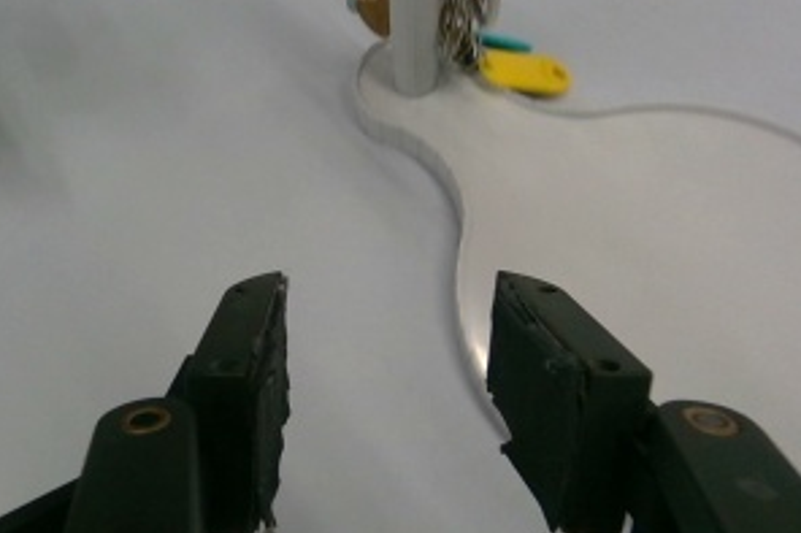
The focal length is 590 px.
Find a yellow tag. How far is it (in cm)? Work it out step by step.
Position in the image: (529, 74)
Opposite edges: (480, 64), (570, 80)
Size in pixels = sqrt((570 - 480)^2 + (80 - 64)^2) = 91 px
Actual size: about 4.2 cm
Depth = focal length * actual size / size in pixels = 590 * 4.2 / 91 = 27.2 cm
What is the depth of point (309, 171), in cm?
27.5
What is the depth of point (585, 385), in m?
0.072
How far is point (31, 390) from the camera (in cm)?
25.2
